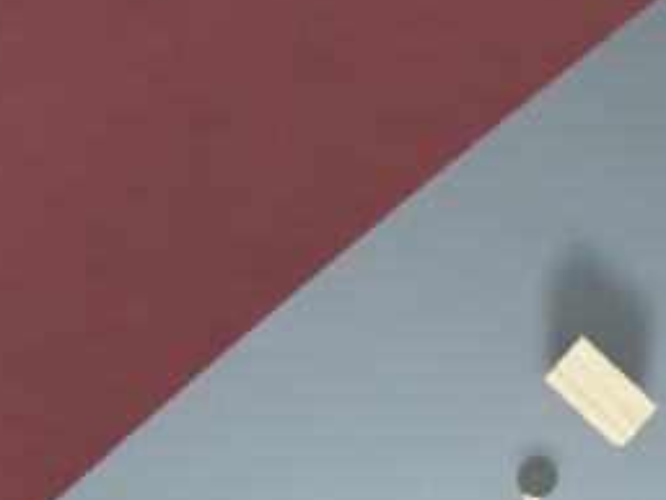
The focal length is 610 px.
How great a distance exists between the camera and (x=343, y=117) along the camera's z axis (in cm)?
146.0

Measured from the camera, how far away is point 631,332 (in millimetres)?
303

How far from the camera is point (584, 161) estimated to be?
336mm

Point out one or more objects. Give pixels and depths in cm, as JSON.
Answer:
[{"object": "block", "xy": [599, 392], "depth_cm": 26.7}, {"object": "key", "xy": [532, 490], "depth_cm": 29.4}]

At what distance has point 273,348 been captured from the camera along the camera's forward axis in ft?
1.200

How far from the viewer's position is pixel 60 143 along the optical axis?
1.761 metres
